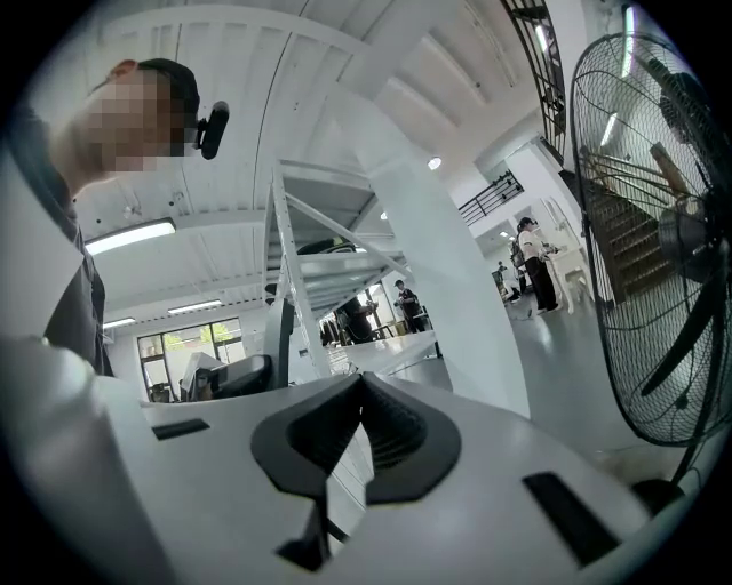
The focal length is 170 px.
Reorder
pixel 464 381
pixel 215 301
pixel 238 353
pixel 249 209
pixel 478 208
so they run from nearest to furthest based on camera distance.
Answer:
pixel 464 381 → pixel 249 209 → pixel 215 301 → pixel 238 353 → pixel 478 208

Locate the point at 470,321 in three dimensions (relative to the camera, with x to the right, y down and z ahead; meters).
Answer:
(0.343, 0.104, 0.517)

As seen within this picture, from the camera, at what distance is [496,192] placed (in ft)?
13.85

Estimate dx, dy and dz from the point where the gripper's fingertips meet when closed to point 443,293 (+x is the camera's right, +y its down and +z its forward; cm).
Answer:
(27.9, -4.3, 47.9)

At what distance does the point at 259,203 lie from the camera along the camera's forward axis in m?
1.78

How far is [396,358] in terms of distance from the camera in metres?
0.58

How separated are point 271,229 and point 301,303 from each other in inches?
26.94

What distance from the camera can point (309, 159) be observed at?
4.444 ft

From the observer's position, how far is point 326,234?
3.890ft

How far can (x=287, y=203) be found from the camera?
54.8cm

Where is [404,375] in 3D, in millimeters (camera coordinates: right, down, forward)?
(563, 1286, 2417)

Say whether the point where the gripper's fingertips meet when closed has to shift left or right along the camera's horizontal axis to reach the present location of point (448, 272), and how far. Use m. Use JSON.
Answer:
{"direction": "right", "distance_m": 0.288}

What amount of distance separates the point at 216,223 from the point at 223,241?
634mm

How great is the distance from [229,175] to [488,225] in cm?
594.4

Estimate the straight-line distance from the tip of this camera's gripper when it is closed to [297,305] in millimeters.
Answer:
394

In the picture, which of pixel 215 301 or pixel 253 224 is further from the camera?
pixel 215 301

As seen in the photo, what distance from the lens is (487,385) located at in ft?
1.56

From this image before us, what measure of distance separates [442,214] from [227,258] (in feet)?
10.80

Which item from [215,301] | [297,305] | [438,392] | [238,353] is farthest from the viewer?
[238,353]

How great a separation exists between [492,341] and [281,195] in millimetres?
856

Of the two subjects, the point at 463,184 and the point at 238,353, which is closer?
the point at 238,353

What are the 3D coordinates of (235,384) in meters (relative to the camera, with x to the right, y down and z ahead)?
(-0.160, 0.114, 0.163)

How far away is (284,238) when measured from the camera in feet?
1.60

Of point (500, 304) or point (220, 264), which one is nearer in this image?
point (500, 304)

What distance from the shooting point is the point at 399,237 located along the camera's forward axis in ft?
2.30

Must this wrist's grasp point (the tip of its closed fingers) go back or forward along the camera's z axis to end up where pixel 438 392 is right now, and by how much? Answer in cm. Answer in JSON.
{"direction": "back", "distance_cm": 3.3}

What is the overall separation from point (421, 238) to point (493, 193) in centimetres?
600.9
